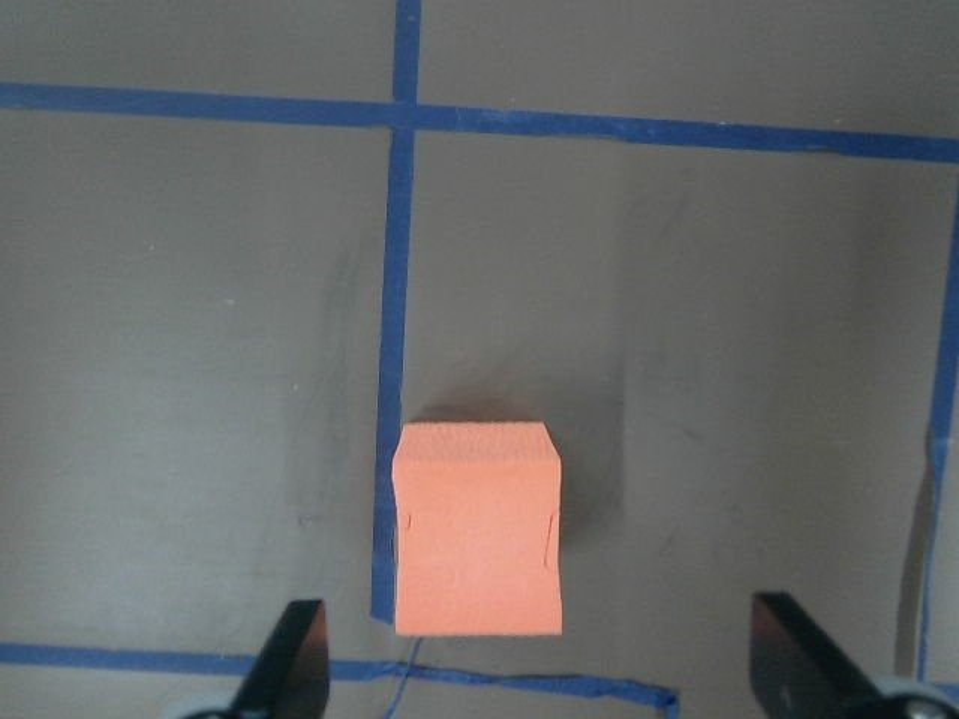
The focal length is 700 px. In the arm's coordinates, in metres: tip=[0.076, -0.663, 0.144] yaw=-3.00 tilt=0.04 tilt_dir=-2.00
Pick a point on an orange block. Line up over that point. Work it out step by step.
Orange block: at (477, 486)
Going straight down, the gripper lands at: (513, 510)
Gap right in the picture ≈ -0.013 m
Gap up in the picture ≈ 0.009 m
Picture right, in the arm's axes = (cos(yaw), sin(yaw)) = (cos(-3.00), sin(-3.00)) = (-0.990, -0.141)
Picture up, in the arm's axes = (-sin(yaw), cos(yaw)) = (0.141, -0.990)
Move = gap right · picture right + gap up · picture up = -0.013 · (-0.990, -0.141) + 0.009 · (0.141, -0.990) = (0.014, -0.007) m
New position = tip + move = (0.076, -0.663) + (0.014, -0.007) = (0.090, -0.670) m
Distance to move = √(0.014² + (-0.007)²) = 0.016 m
Lined up before the move (within 0.02 m)? 0.016 < 0.02, so yes
